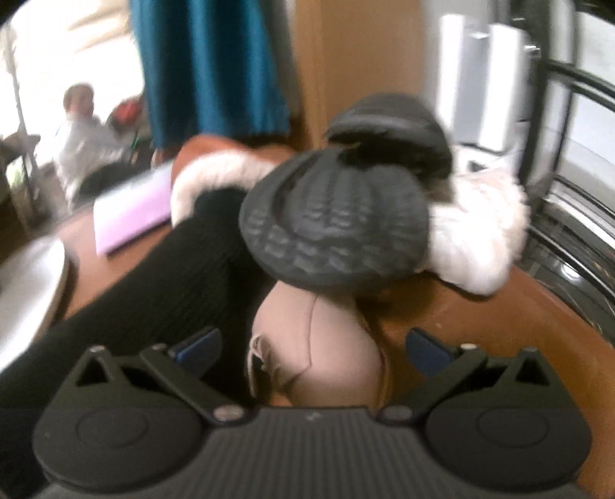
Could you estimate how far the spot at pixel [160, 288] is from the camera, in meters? 0.158 meters.
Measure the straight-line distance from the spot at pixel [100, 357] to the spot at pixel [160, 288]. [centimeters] 9.1 centimeters.
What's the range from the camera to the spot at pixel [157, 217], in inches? 15.7 inches.
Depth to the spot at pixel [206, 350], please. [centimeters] 11.4 centimeters.
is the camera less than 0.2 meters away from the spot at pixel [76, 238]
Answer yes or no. No.
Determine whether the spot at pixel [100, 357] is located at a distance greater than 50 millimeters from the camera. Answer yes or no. Yes.
